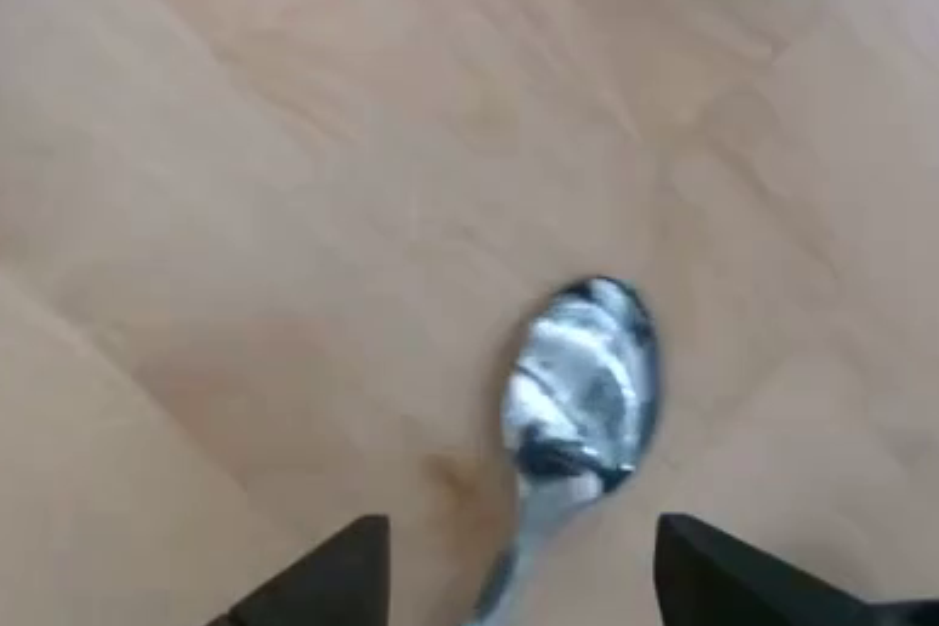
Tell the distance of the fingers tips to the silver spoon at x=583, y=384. I'd put it at 3.7 cm.
